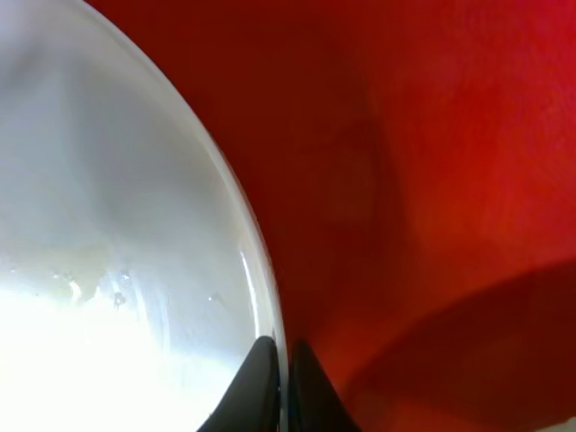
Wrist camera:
Question: Compute the depth of the surface at column 268, row 171 in camera coordinates. In mm, please. Answer in a sentence.
Answer: Seen from the camera, the surface at column 268, row 171 lies at a depth of 97 mm.

Question: Please estimate how far the surface at column 340, row 215 lies from the surface at column 127, row 275. In mm, please. Answer in a sentence.
Answer: The surface at column 127, row 275 lies at a distance from the surface at column 340, row 215 of about 64 mm.

Question: Given the surface at column 391, row 64 and the surface at column 127, row 275, return the one closer to the camera. Answer in a sentence.
Answer: Of the surface at column 391, row 64 and the surface at column 127, row 275, the lower depth value goes to the surface at column 391, row 64.

Question: For this image, determine the depth of the surface at column 321, row 316. In mm, please. Answer in a sentence.
Answer: In this image, the depth of the surface at column 321, row 316 is roughly 101 mm.

Question: Depth of the surface at column 461, row 251 from the viewer? In mm, please. Answer in a sentence.
Answer: From where the picture was taken, the surface at column 461, row 251 is about 88 mm away.

